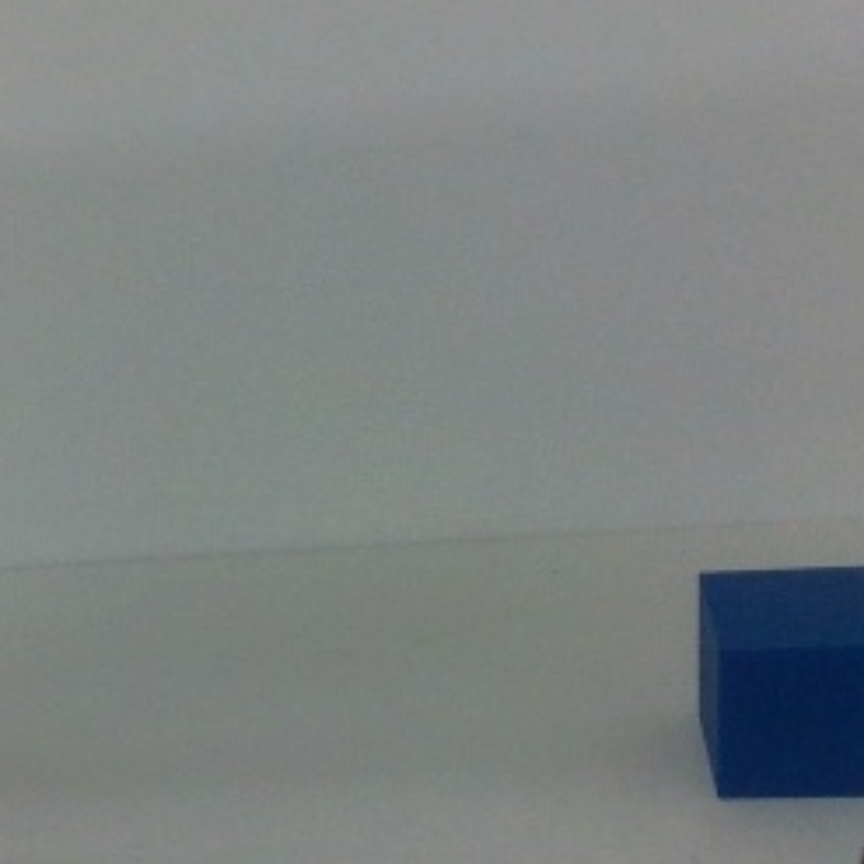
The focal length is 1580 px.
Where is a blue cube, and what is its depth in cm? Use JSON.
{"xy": [795, 683], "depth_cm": 44.7}
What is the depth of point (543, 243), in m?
0.61
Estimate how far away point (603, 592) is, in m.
0.60
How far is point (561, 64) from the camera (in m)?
0.58
